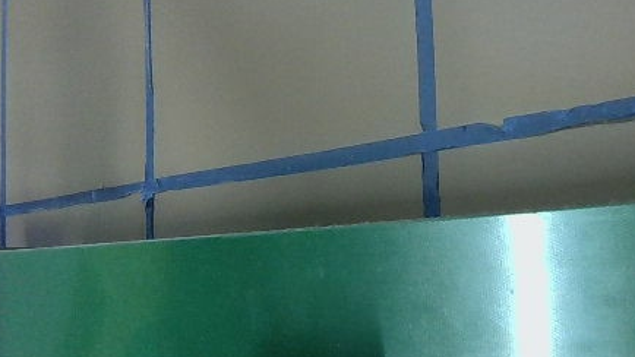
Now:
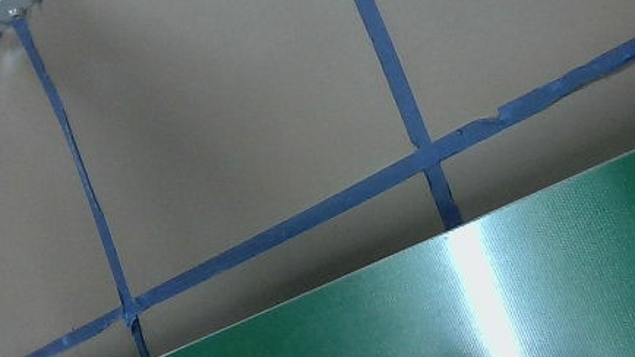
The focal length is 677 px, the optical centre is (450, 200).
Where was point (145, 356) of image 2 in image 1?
[150, 232]
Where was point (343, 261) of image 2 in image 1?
[330, 211]
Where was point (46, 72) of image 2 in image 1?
out of view
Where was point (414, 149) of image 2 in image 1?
[420, 131]
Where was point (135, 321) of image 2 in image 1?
[150, 198]
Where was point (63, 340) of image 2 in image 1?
[92, 194]
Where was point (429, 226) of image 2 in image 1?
[412, 207]
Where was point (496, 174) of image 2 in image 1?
[483, 181]
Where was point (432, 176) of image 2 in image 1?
[427, 161]
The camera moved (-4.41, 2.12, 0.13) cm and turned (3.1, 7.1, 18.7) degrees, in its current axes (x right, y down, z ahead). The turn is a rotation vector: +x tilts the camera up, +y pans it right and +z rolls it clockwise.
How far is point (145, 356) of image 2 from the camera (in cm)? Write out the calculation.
Match in image 1: (150, 232)
Lens distortion: small
Corrected for the turn = (150, 232) rotated by (-3.1, -7.1, -18.7) degrees = (77, 387)
Parallax in x = 77 - 145 = -68 px
Pixels from centre = 77 - 450 = -373 px
Depth = (focal length × move right - pixels from centre × move ahead) / parallax = (677 × (-4.41) - (-373) × 0.13) / (-68) = (-2985.57 - (-48.49)) / (-68) = -2937.08 / (-68) = 43.2 cm
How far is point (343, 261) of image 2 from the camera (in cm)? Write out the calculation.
Match in image 1: (330, 211)
Lens distortion: small
Corrected for the turn = (330, 211) rotated by (-3.1, -7.1, -18.7) degrees = (258, 301)
Parallax in x = 258 - 343 = -85 px
Pixels from centre = 258 - 450 = -192 px
Depth = (focal length × move right - pixels from centre × move ahead) / parallax = (677 × (-4.41) - (-192) × 0.13) / (-85) = (-2985.57 - (-24.96)) / (-85) = -2960.61 / (-85) = 34.8 cm
